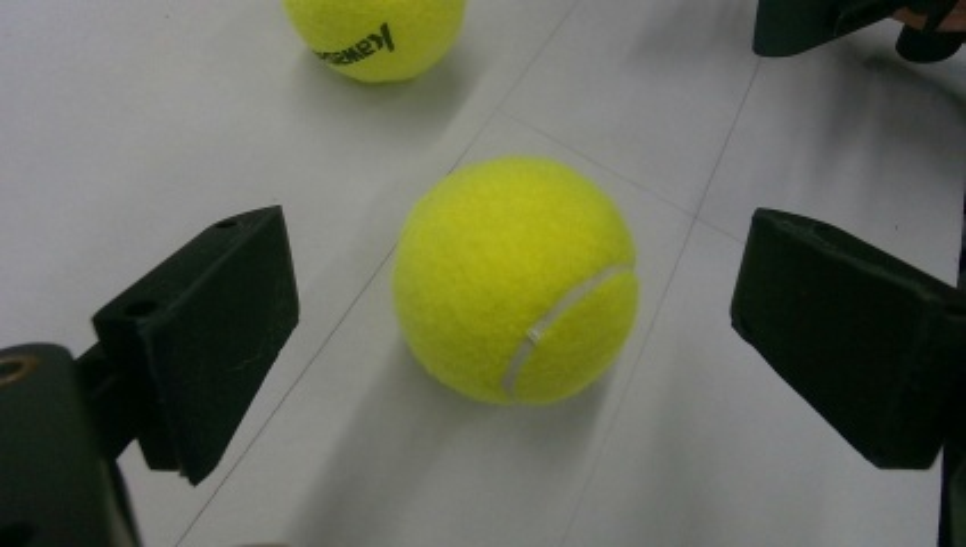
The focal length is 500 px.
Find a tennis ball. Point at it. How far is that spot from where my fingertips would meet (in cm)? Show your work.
Where the fingertips would meet: pixel (504, 252), depth: about 10.8 cm
Tennis ball: pixel (513, 281), depth: about 10.8 cm
Forward = object depth - fingertip depth = 10.8 - 10.8 = 0.0 cm
Right of the fingertips: about 0.2 cm
Down from the fingertips: about 0.6 cm
Total distance = sqrt(forward^2 + right^2 + down^2) = sqrt(0.0^2 + 0.2^2 + 0.6^2) = 0.6 cm
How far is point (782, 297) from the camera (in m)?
0.082
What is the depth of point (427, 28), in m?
0.167
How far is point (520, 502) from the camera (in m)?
0.145
